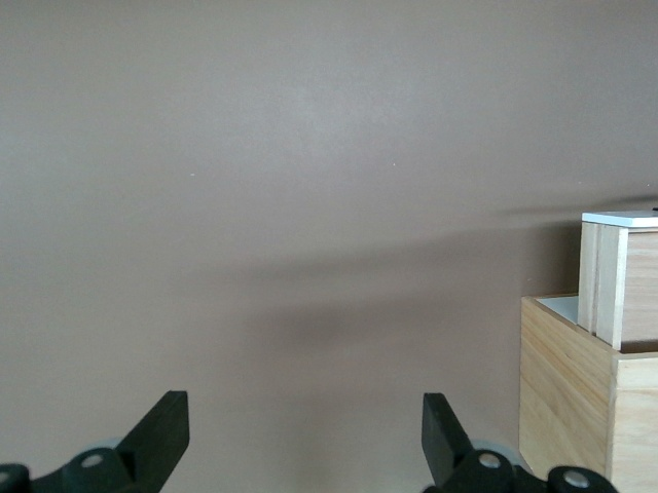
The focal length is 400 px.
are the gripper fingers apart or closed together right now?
The gripper fingers are apart, with a wide gap between them.
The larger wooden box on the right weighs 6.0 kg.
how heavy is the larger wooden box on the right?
The larger wooden box on the right weighs 6.0 kg.
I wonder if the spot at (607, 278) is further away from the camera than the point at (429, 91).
No
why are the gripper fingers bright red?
They're not red, they're black.
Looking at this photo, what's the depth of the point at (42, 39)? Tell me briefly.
Somewhere near 511 mm.
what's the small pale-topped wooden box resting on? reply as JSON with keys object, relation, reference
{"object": "small pale-topped wooden box", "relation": "on", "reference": "larger wooden box"}
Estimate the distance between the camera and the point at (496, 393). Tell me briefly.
Roughly 606 mm.
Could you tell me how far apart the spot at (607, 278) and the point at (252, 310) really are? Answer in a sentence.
They're about 441 mm apart.
